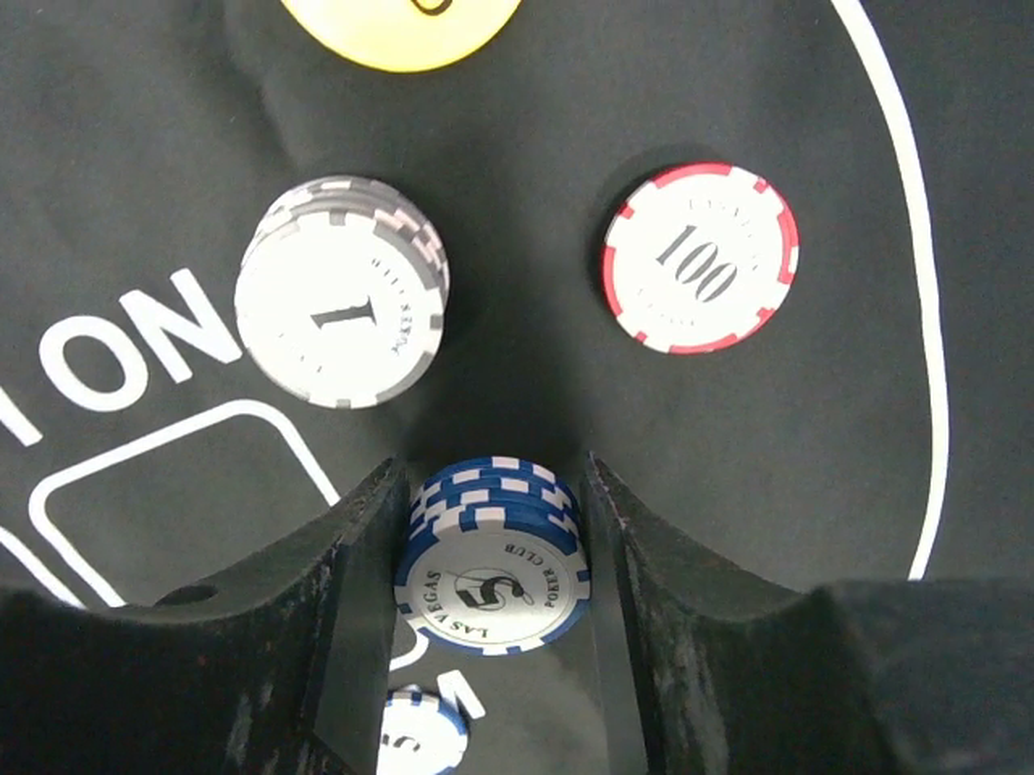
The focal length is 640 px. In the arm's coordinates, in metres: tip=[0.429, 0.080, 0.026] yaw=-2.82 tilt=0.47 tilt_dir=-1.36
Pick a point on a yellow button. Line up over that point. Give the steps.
Yellow button: pixel (396, 36)
Where the gripper would land: (495, 474)
Gap right in the picture ≈ -0.016 m
Gap up in the picture ≈ 0.091 m
Picture right, in the arm's axes = (cos(yaw), sin(yaw)) = (cos(-2.82), sin(-2.82)) = (-0.949, -0.316)
Picture up, in the arm's axes = (-sin(yaw), cos(yaw)) = (0.316, -0.949)
Move = gap right × picture right + gap up × picture up = -0.016 × (-0.949, -0.316) + 0.091 × (0.316, -0.949) = (0.044, -0.081) m
Goal = tip + move = (0.429, 0.080) + (0.044, -0.081) = (0.473, -0.001) m
Distance to move = √(0.044² + (-0.081)²) = 0.092 m
Lined up before moving (within 0.02 m)? 0.092 ≥ 0.02, so no
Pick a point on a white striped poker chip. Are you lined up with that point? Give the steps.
White striped poker chip: pixel (701, 242)
Where the gripper would land: (495, 474)
Gap right in the picture ≈ 0.044 m
Gap up in the picture ≈ 0.053 m
Picture right, in the arm's axes = (cos(yaw), sin(yaw)) = (cos(-2.82), sin(-2.82)) = (-0.949, -0.316)
Picture up, in the arm's axes = (-sin(yaw), cos(yaw)) = (0.316, -0.949)
Move = gap right × picture right + gap up × picture up = 0.044 × (-0.949, -0.316) + 0.053 × (0.316, -0.949) = (-0.025, -0.064) m
Goal = tip + move = (0.429, 0.080) + (-0.025, -0.064) = (0.404, 0.016) m
Distance to move = √((-0.025)² + (-0.064)²) = 0.069 m
Lined up (within 0.02 m)? 0.069 ≥ 0.02, so no
